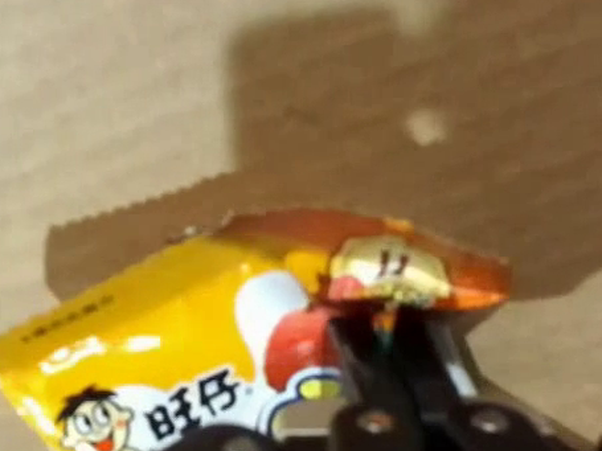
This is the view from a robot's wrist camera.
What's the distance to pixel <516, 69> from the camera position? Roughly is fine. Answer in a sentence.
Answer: From the lens, pixel <516, 69> is about 16 cm away.
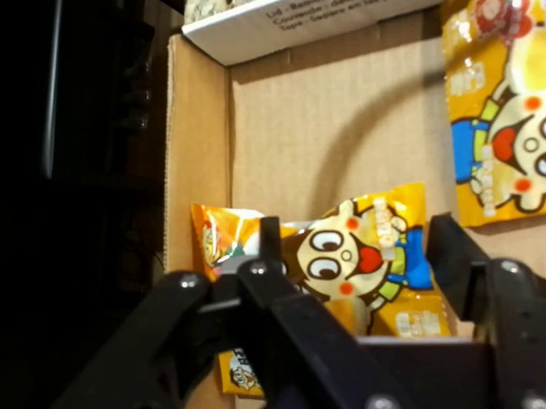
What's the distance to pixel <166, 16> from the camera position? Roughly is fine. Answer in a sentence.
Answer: From the lens, pixel <166, 16> is about 142 cm away.
